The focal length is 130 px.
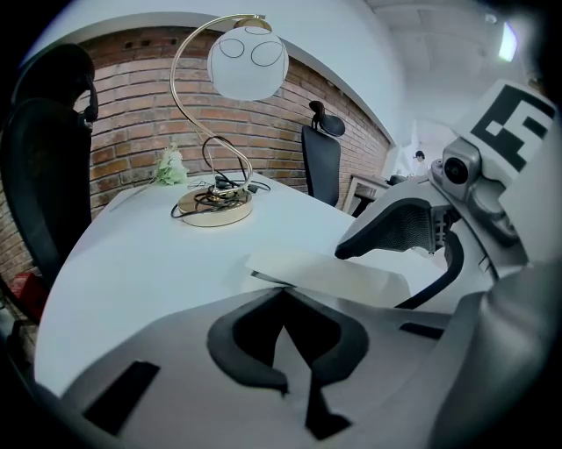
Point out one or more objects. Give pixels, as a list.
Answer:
- lamp (247, 62)

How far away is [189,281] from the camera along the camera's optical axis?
0.12 m

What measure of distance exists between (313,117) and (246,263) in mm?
928

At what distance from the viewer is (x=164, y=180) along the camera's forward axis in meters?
0.36

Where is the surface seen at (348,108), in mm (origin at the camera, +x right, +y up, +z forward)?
(579, 1059, 914)

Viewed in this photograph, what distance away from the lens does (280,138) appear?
0.72 m

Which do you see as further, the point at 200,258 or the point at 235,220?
the point at 235,220

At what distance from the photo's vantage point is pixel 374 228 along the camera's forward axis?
0.11 m

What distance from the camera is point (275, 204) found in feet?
1.05

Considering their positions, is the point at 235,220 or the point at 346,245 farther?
the point at 235,220

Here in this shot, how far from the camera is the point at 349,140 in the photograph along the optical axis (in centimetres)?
114.7

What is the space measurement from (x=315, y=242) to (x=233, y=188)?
19.9 cm

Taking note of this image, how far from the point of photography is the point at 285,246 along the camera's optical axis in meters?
0.19

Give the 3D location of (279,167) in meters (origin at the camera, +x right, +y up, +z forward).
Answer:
(-0.034, 0.361, 0.819)

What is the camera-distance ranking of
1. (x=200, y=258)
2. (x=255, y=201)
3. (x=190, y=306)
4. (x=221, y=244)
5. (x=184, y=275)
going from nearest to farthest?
(x=190, y=306), (x=184, y=275), (x=200, y=258), (x=221, y=244), (x=255, y=201)

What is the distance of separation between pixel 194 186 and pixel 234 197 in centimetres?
25.6

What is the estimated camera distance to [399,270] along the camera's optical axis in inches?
6.57

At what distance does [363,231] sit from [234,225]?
19.6cm
